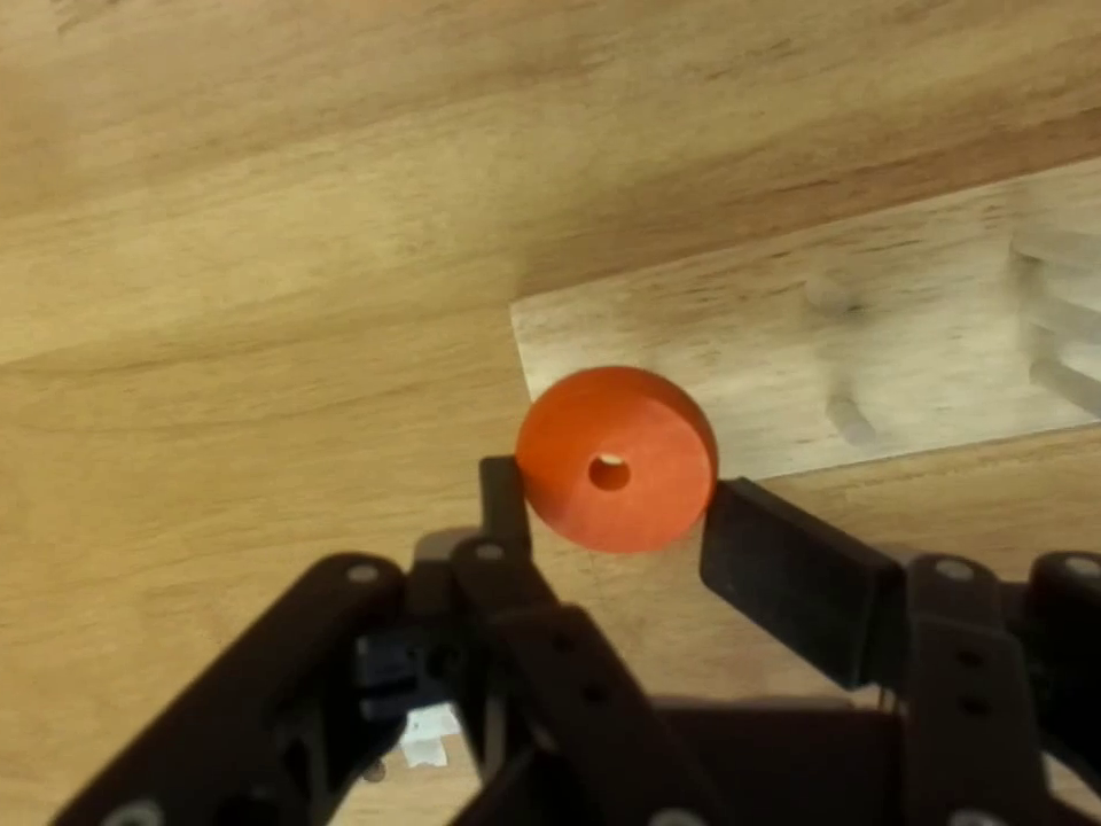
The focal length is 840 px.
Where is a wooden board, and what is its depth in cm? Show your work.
Pixel: (707, 319)
Endpoints: (850, 219), (906, 453)
Size in pixels = √((906 - 850)² + (453 - 219)²) = 241 px
True size ≈ 5.3 cm
Distance from the camera = focal length × true size / size in pixels = 840 × 5.3 / 241 = 18.5 cm
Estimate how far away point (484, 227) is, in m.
0.208
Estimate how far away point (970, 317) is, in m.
0.177
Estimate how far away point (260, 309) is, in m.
0.227
